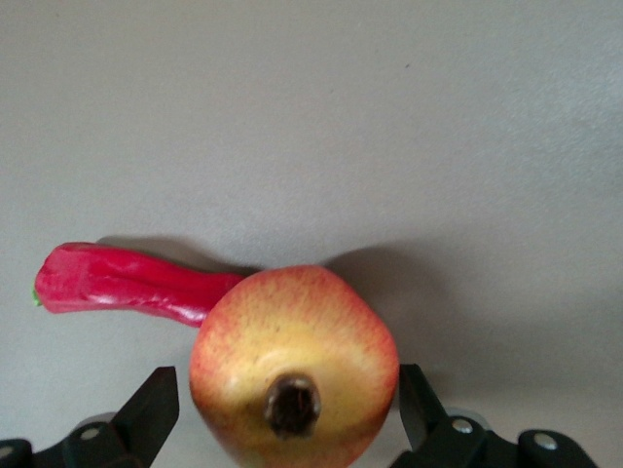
Query: Estimate, in the real 3D scene, the distance from the fruit seen at (293, 341) to the surface at (371, 409). Give it in cm. Say it as you would aloud.
Result: Three centimetres
Query: Estimate, in the real 3D scene, the distance from the surface at (42, 103) to the surface at (13, 183). Give it in cm. Say it as you would aloud.
Result: Six centimetres
Query: Estimate, in the real 3D scene, the distance from the surface at (353, 191) to the surface at (457, 69). Give it in cm. Say it as you would aloud.
Result: Six centimetres
Query: Estimate, in the real 3D scene, the distance from the surface at (376, 300) to the surface at (490, 116). Give it in cm. Say it as you would aloud.
Result: Nine centimetres
Query: Can you tell if the surface at (371, 409) is closer to the camera than the surface at (13, 183)?
Result: Yep
